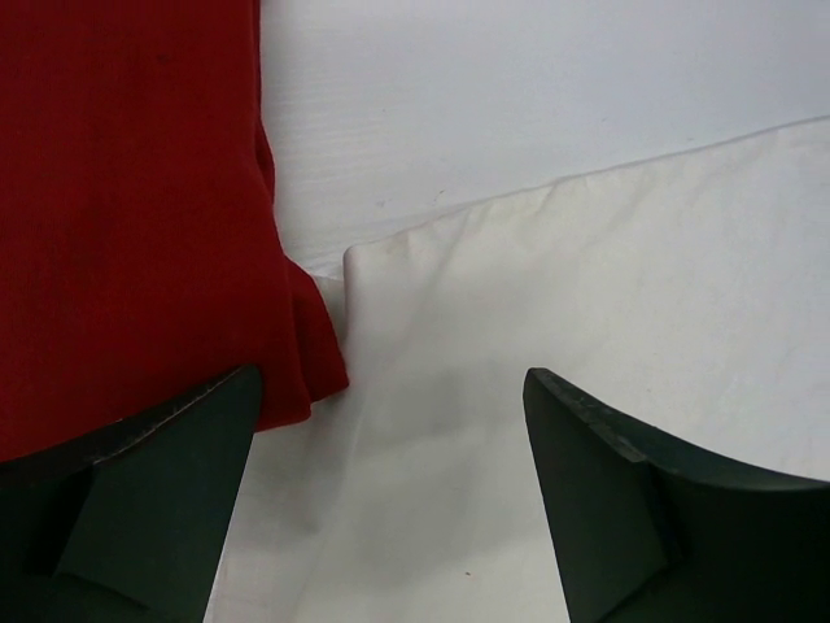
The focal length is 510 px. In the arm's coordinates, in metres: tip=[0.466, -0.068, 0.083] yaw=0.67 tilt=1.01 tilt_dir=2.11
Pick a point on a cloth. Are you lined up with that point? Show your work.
Cloth: pixel (148, 279)
Spot straight below the gripper: (367, 376)
Gap right in the picture ≈ -0.069 m
Gap up in the picture ≈ 0.028 m
Picture right, in the arm's axes = (cos(yaw), sin(yaw)) = (cos(0.67), sin(0.67)) = (0.784, 0.621)
Picture up, in the arm's axes = (-sin(yaw), cos(yaw)) = (-0.621, 0.784)
Move = gap right × picture right + gap up × picture up = -0.069 × (0.784, 0.621) + 0.028 × (-0.621, 0.784) = (-0.071, -0.021) m
New position = tip + move = (0.466, -0.068) + (-0.071, -0.021) = (0.395, -0.089) m
Distance to move = √((-0.071)² + (-0.021)²) = 0.074 m
Lined up (within 0.02 m)? 0.074 ≥ 0.02, so no
